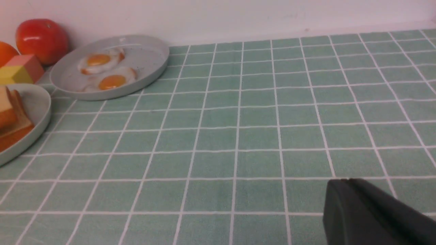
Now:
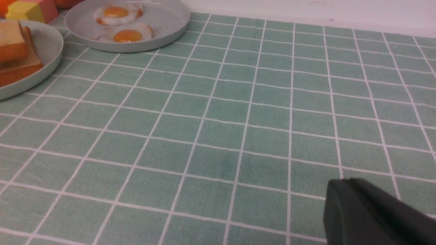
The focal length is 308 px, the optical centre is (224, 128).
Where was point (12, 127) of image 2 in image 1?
[11, 193]
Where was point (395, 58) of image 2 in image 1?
[374, 56]
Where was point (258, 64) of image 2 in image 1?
[241, 87]
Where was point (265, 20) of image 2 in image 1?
[242, 42]
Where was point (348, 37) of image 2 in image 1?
[325, 45]
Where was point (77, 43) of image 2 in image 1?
[64, 97]
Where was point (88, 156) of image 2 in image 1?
[86, 209]
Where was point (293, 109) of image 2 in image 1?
[280, 127]
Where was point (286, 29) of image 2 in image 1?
[264, 47]
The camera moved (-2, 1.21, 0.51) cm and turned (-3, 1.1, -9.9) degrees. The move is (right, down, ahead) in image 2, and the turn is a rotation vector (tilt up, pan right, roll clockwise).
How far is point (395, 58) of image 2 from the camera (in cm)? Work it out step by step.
Match in image 1: (374, 56)
Lens distortion: small
With the camera's turn undone = (374, 56) rotated by (3, -1.1, 9.9) degrees = (380, 66)
Shift in x = 380 - 395 = -15 px
Pixels from centre = 380 - 224 = 156 px
Depth = (focal length · move right - pixels from centre · move ahead) / shift = (308 · (-2) - 156 · 0.51) / (-15) = (-616 - 79.56) / (-15) = -695.56 / (-15) = 46.4 cm
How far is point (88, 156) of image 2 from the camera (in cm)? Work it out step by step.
Match in image 1: (86, 209)
Lens distortion: small
With the camera's turn undone = (86, 209) rotated by (3, -1.1, 9.9) degrees = (70, 167)
Shift in x = 70 - 88 = -18 px
Pixels from centre = 70 - 224 = -154 px
Depth = (focal length · move right - pixels from centre · move ahead) / shift = (308 · (-2) - (-154) · 0.51) / (-18) = (-616 - (-78.54)) / (-18) = -537.46 / (-18) = 29.9 cm
